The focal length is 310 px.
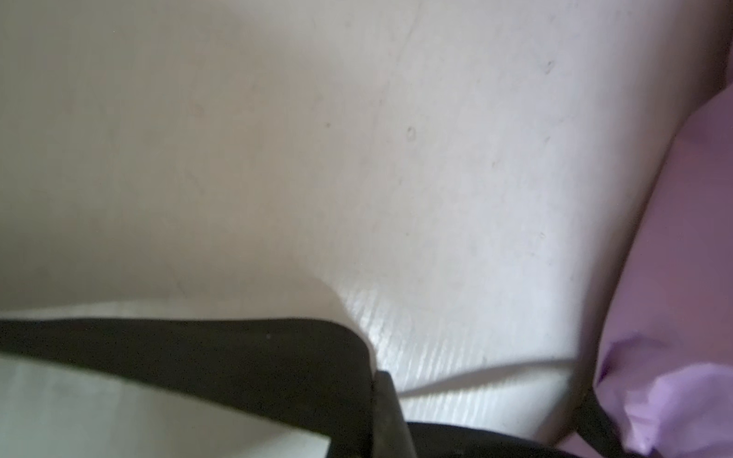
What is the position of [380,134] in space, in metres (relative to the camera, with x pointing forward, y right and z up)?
(0.082, 0.004, 0.024)

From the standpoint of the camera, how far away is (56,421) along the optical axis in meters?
0.074

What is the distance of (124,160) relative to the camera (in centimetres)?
6.6

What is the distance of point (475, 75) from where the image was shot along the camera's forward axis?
0.283ft

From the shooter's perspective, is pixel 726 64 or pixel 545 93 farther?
pixel 726 64

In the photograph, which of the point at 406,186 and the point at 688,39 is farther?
the point at 688,39

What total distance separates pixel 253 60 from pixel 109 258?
5.2 centimetres

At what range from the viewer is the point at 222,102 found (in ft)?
0.226

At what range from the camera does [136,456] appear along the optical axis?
8.2 centimetres

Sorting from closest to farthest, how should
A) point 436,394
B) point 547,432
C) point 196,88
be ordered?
point 196,88, point 436,394, point 547,432

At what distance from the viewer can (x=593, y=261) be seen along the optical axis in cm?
12.2

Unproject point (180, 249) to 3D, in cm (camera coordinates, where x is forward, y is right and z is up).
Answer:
(7.4, -4.4, -0.4)

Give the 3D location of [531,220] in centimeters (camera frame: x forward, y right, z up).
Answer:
(10.5, 5.7, 0.3)

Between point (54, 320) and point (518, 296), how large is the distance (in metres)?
0.130

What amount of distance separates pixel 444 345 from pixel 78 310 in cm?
10.0

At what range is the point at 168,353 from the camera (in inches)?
2.95

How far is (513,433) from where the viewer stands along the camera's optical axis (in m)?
0.132

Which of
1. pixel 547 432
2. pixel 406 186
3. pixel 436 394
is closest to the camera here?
pixel 406 186

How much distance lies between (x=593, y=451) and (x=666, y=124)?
124mm

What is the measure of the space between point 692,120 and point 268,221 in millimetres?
161

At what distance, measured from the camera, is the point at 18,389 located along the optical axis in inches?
2.74

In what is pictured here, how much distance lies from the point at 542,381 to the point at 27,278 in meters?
0.164

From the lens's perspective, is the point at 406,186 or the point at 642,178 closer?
the point at 406,186
